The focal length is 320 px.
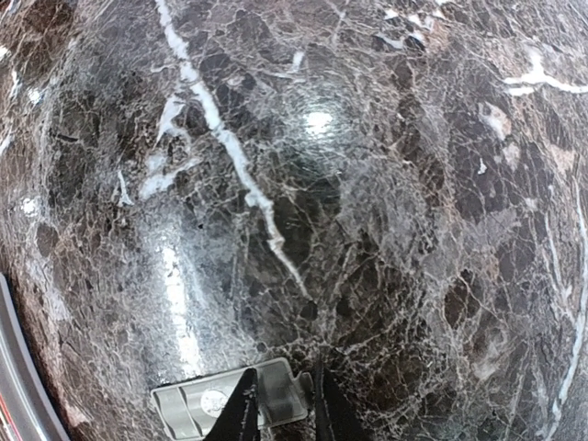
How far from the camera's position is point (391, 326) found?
0.315ft

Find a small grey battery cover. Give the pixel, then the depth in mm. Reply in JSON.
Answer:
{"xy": [195, 404], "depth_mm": 98}

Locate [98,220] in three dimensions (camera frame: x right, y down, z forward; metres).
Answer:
(-0.077, 0.000, 0.114)

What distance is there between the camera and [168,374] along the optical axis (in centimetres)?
10.3

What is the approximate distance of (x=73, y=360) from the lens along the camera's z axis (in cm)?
10.8

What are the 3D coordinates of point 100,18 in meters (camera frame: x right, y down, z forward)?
(-0.106, -0.117, 0.134)

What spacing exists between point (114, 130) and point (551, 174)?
0.605 ft

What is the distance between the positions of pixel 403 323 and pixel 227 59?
0.396 ft

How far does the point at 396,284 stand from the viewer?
98mm

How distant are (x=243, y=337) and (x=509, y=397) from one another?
10.4 centimetres

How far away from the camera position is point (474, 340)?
0.091m

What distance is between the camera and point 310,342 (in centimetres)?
9.9

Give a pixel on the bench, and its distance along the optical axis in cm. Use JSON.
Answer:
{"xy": [386, 184], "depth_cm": 10.2}

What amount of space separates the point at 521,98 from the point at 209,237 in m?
0.138

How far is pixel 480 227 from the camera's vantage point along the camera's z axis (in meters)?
0.096

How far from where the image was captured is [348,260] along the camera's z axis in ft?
0.330
